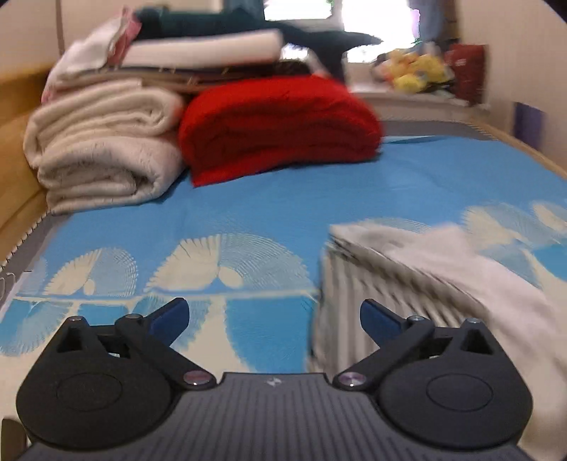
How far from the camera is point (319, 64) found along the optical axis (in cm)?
74.4

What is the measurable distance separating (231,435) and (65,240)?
78.8 centimetres

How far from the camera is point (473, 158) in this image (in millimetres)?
714

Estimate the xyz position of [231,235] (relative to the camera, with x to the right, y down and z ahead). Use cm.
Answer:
(-8.9, -0.3, 50.5)

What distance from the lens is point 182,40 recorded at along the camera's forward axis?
24.21 inches

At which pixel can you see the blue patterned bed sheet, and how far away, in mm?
(269, 199), 604 mm

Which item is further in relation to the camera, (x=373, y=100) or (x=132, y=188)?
(x=373, y=100)

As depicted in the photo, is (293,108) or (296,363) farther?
(293,108)

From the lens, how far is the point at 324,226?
1.646 ft

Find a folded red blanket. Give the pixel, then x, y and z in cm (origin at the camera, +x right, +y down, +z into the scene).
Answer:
(280, 124), at (0.7, -28.5, 62.6)

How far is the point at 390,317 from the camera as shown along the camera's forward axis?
10.6 cm

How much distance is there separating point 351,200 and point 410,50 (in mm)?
1693

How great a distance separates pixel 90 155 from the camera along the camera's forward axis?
585mm

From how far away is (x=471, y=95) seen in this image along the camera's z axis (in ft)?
3.298

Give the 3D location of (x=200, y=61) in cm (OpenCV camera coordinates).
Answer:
(-21.8, -49.8, 60.5)

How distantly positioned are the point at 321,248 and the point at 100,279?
0.432m

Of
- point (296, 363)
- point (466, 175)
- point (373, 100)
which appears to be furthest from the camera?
point (373, 100)

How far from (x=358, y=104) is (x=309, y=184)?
273 millimetres

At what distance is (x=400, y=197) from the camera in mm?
560
